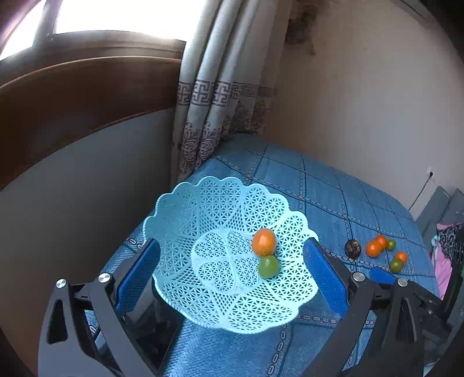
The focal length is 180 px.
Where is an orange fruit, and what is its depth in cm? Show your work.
Pixel: (264, 241)
Edge pixels: (264, 228), (264, 256)
Span in the image = 256 − 228 = 28 px
True span ≈ 3.7 cm
Depth = focal length × true span / span in the image = 180 × 3.7 / 28 = 23.8 cm
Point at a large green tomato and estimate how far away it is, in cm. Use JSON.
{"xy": [269, 266], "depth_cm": 20.3}
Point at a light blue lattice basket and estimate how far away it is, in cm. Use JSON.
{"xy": [203, 225], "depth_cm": 25.4}
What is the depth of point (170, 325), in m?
0.139
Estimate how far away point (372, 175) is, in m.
1.037
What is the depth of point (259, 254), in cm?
22.0
